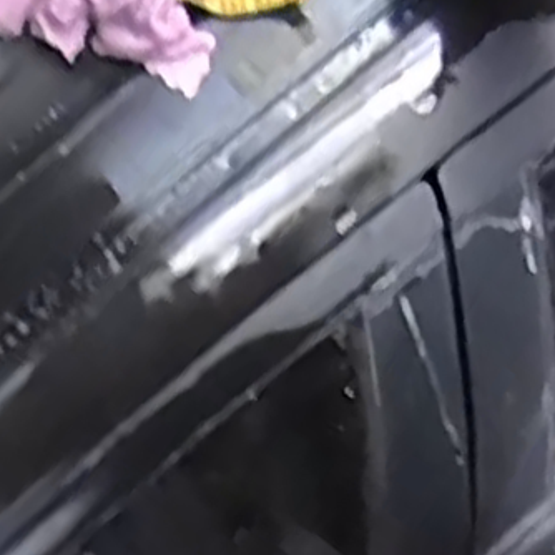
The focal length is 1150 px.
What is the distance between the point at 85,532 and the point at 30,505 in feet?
0.116

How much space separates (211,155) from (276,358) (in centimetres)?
11.8

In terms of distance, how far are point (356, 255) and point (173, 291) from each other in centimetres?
10.3

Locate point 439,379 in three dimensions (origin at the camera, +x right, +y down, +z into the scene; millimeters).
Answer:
(102, 64, 725)

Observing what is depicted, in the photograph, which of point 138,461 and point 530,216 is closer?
point 138,461

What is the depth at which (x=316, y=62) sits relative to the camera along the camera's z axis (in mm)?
647

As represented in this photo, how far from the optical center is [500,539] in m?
0.912

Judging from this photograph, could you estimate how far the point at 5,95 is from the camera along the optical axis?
2.062ft

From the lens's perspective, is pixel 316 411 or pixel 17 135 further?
pixel 316 411

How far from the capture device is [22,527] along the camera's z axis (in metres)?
0.615

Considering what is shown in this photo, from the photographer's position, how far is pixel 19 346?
0.613 metres

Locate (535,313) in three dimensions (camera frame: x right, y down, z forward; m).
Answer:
(0.171, 0.024, 0.765)

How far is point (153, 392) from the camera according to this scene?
62.7cm

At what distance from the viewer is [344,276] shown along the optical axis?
644mm

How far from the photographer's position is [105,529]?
64.0cm

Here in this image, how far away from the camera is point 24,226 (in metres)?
0.609

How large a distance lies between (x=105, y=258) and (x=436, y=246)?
0.188 m

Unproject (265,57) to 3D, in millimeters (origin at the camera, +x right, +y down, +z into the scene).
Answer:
(-7, -121, 641)

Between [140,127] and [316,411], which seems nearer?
[140,127]

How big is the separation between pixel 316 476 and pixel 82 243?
22.9 cm

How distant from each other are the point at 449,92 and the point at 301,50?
85 mm
